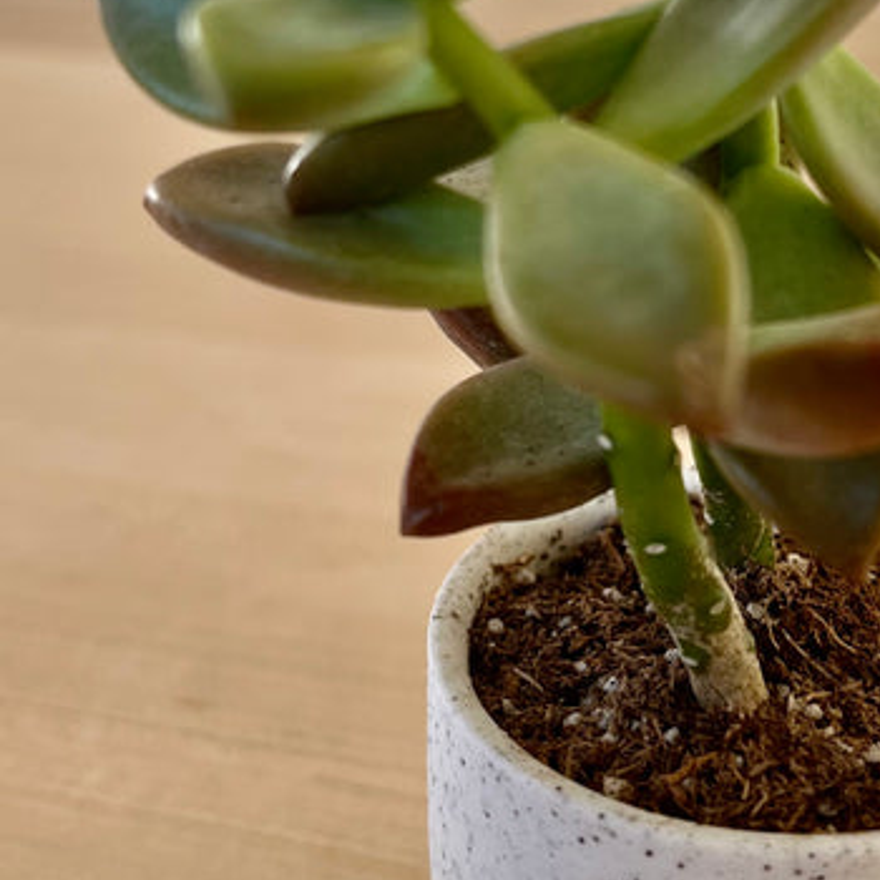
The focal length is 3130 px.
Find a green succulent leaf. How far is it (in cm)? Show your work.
Position in the image: (453, 119)
Opposite edges: (292, 199), (660, 13)
Span in the image = √((660 − 292)² + (199 − 13)²) = 412 px
Physical span ≈ 4.5 cm
Depth = focal length × physical span ÷ span in the image = 3130 × 4.5 ÷ 412 = 34.2 cm
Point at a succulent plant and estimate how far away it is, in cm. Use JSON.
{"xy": [604, 137], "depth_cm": 33.0}
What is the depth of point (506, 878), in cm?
37.8
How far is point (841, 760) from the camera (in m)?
0.383
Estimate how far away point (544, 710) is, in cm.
39.3
